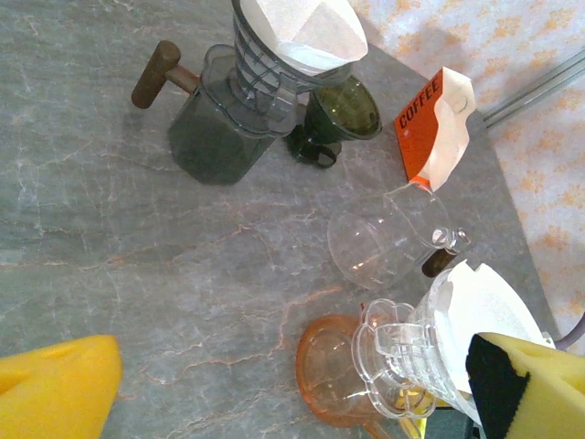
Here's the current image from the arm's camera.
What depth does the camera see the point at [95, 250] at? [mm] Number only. 287
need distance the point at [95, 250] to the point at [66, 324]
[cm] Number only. 5.9
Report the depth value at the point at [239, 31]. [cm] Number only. 24.1
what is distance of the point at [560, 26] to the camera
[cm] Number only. 70.5
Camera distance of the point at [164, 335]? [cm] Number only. 29.1
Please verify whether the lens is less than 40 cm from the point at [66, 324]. yes
